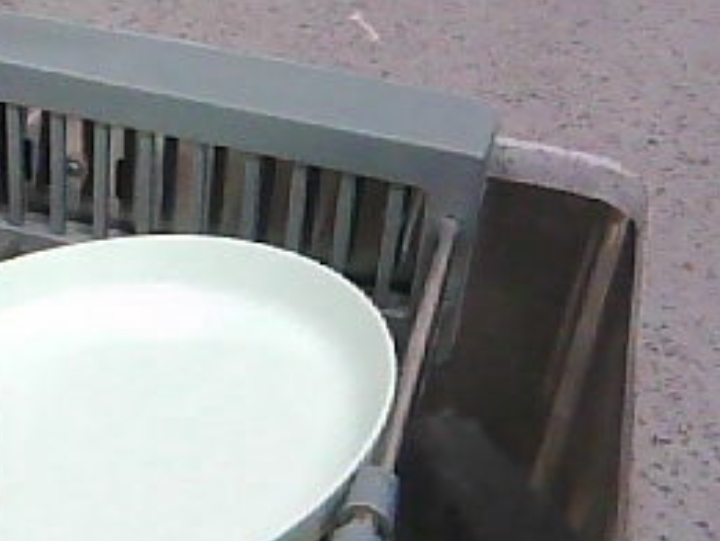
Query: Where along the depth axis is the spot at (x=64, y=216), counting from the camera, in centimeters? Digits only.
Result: 48.6
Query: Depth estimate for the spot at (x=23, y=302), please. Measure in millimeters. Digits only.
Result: 444
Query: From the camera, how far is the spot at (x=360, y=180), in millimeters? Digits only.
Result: 456
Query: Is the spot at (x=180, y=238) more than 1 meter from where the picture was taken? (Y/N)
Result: N.
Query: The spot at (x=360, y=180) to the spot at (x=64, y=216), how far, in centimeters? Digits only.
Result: 11.0
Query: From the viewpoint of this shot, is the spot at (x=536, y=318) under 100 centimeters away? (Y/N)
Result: Y.
